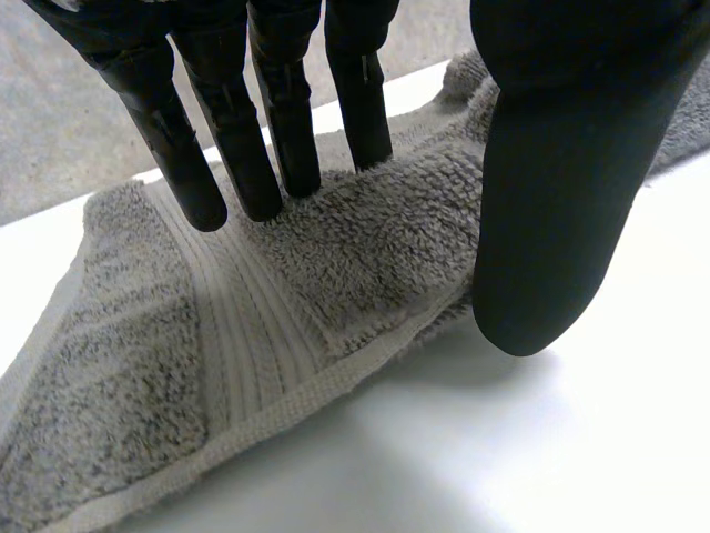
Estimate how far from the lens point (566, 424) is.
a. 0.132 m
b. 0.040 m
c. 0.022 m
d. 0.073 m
a. 0.132 m
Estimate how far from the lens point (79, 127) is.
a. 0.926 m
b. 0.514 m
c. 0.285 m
b. 0.514 m
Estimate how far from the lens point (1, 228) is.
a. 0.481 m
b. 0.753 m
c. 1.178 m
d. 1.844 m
a. 0.481 m
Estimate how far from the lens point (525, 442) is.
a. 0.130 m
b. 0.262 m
a. 0.130 m
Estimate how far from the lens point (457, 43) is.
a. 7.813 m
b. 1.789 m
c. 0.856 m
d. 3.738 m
c. 0.856 m
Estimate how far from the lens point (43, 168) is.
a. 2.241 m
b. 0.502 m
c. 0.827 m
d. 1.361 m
b. 0.502 m
